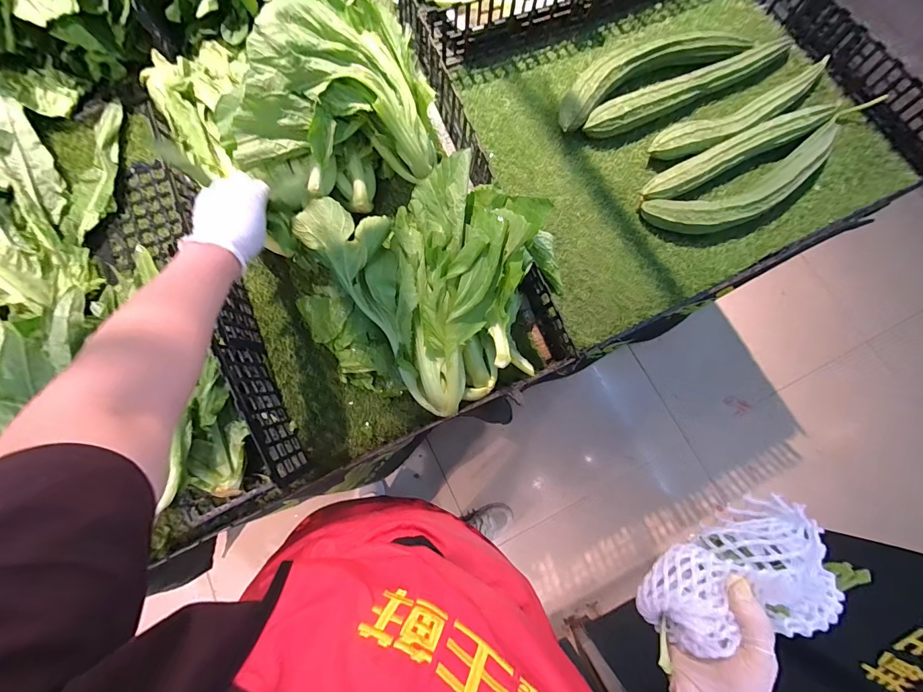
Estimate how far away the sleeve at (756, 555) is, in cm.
34.2
